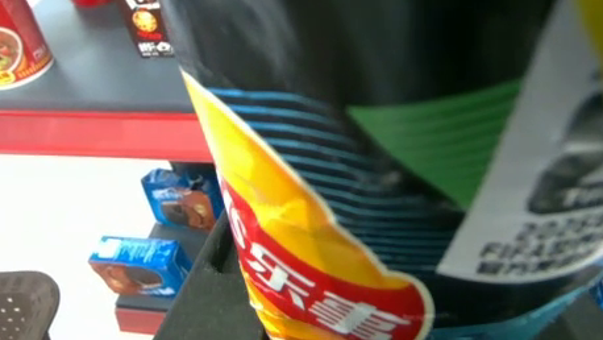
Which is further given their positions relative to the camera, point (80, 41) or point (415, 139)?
point (80, 41)

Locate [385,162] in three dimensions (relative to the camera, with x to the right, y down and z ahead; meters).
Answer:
(0.008, -0.001, 0.039)

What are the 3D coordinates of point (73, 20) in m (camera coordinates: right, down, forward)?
(-0.237, -0.156, 0.466)

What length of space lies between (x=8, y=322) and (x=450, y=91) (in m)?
0.378

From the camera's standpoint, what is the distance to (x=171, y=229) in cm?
73.2

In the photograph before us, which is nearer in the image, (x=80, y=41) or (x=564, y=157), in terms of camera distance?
(x=564, y=157)

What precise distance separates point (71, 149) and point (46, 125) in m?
0.026

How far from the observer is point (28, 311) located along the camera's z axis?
312 mm

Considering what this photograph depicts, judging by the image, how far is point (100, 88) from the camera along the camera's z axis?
373 millimetres

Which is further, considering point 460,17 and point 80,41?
point 80,41

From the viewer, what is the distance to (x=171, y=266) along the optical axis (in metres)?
0.624

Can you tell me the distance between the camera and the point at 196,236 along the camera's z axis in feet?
2.337

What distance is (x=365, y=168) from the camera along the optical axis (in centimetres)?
4.0

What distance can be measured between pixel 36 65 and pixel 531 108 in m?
0.443

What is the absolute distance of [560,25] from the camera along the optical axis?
3.0 cm

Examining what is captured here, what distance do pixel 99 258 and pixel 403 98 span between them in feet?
2.250

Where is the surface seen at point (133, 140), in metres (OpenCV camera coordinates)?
(-0.135, -0.024, 0.361)

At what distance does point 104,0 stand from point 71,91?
171 mm

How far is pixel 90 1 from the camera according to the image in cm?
48.9

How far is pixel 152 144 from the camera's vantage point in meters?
0.360
